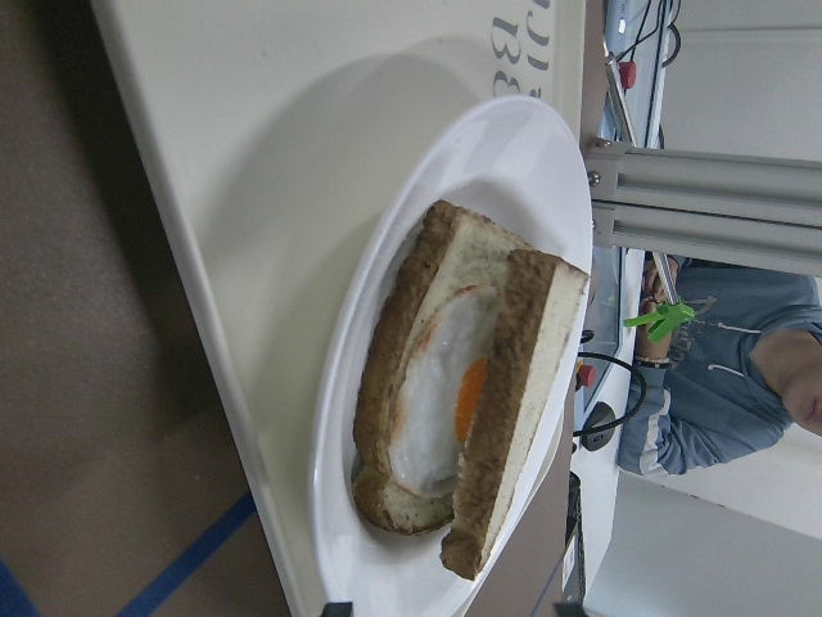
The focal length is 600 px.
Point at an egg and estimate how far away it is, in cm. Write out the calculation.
Position in the image: (441, 388)
Edge pixels: (412, 491), (470, 285)
Apparent span = sqrt((470 - 412)^2 + (491 - 285)^2) = 214 px
Actual span ≈ 8.1 cm
Depth = focal length * actual span / apparent span = 600 * 8.1 / 214 = 22.7 cm
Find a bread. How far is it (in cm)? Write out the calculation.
Position in the image: (464, 251)
Edge pixels: (401, 533), (507, 232)
Apparent span = sqrt((507 - 401)^2 + (533 - 232)^2) = 319 px
Actual span ≈ 12.2 cm
Depth = focal length * actual span / apparent span = 600 * 12.2 / 319 = 22.9 cm
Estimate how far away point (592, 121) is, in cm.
38.6
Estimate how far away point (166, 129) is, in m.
0.136
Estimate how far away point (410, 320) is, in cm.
20.7
